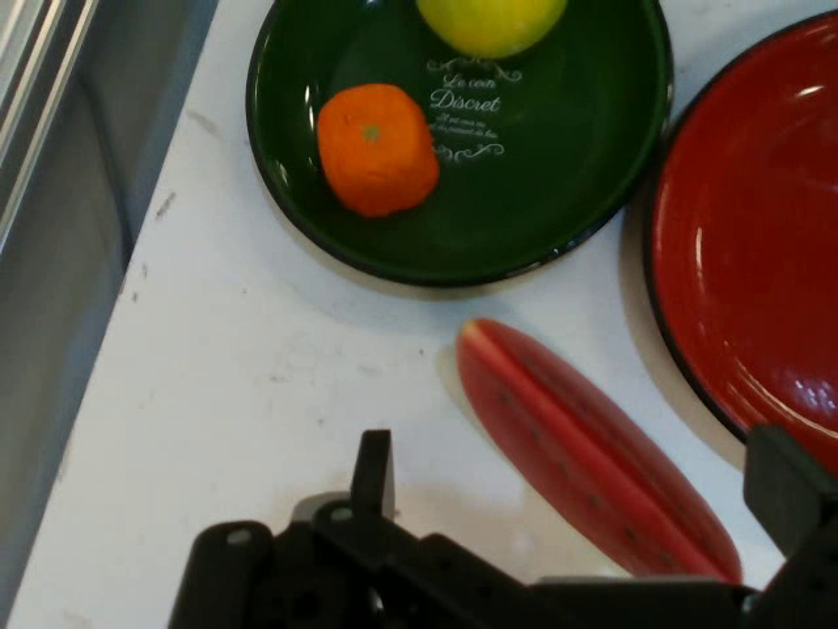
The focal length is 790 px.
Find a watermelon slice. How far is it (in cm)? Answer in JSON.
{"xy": [591, 459], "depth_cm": 32.6}
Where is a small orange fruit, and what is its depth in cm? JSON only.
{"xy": [377, 148], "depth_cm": 39.4}
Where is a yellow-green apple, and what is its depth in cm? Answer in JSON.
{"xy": [490, 20], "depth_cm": 39.3}
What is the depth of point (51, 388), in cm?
76.7
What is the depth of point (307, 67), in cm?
45.7
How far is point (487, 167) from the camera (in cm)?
43.4
